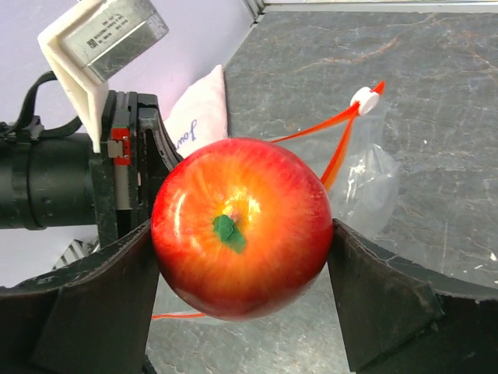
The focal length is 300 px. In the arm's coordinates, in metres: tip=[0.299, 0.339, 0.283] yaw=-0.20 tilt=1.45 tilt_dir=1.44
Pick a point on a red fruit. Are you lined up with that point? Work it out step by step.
Red fruit: at (243, 216)
Spot straight below the gripper: (245, 222)
Error right in the picture ≈ 0.020 m
Error up in the picture ≈ -0.017 m
Picture right, in the arm's axes = (cos(yaw), sin(yaw)) = (cos(-0.20), sin(-0.20)) = (0.980, -0.199)
Picture up, in the arm's axes = (-sin(yaw), cos(yaw)) = (0.199, 0.980)
Move = error right × picture right + error up × picture up = 0.020 × (0.980, -0.199) + (-0.017) × (0.199, 0.980) = (0.016, -0.021) m
Goal = tip + move = (0.299, 0.339) + (0.016, -0.021) = (0.315, 0.318) m
Distance to move = √(0.016² + (-0.021)²) = 0.026 m
Lined up (within 0.02 m)? 0.026 ≥ 0.02, so no
